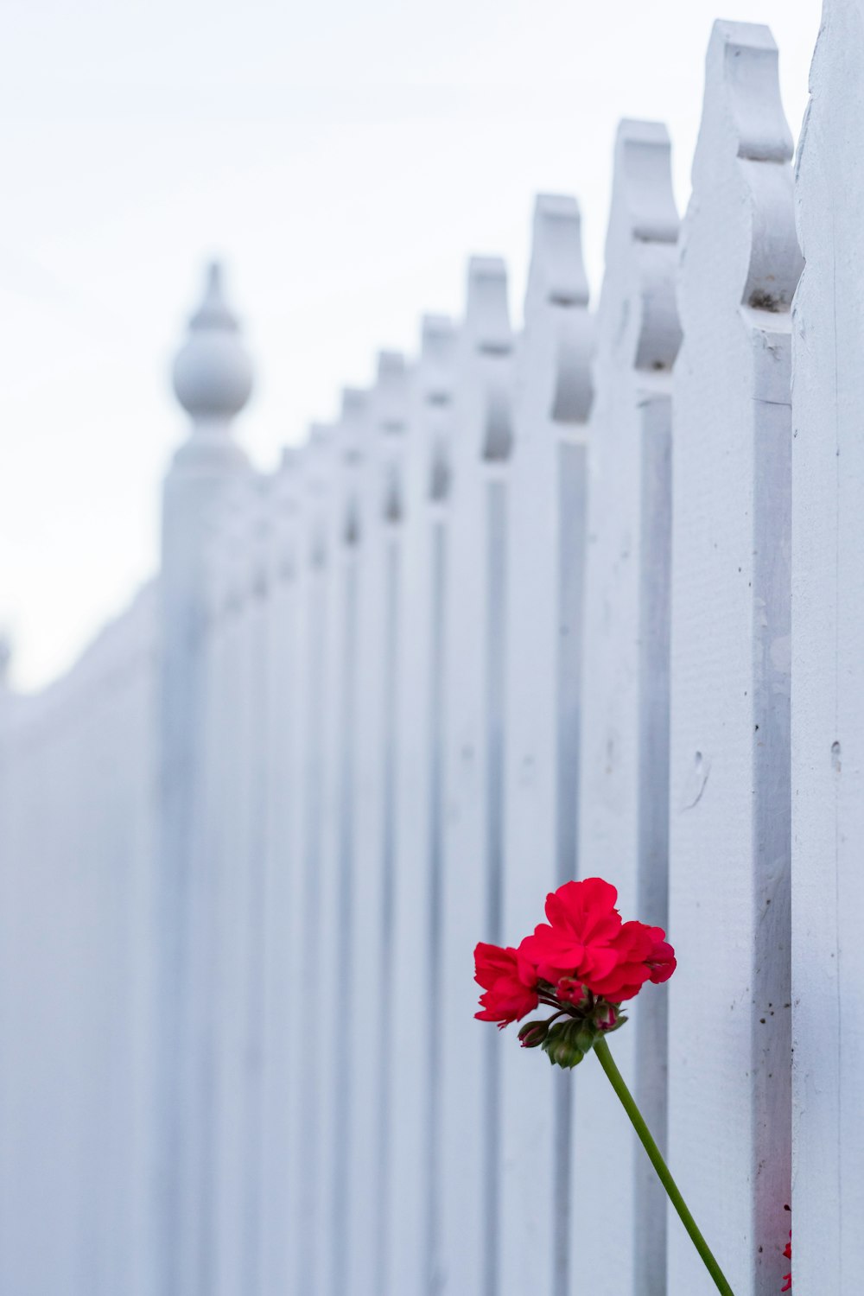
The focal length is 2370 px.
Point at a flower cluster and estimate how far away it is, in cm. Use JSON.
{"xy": [573, 971], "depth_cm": 80.6}
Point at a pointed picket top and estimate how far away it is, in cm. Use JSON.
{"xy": [741, 178], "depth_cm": 96.3}
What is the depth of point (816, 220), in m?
0.875
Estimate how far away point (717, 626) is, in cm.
96.0
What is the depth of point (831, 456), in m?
0.859
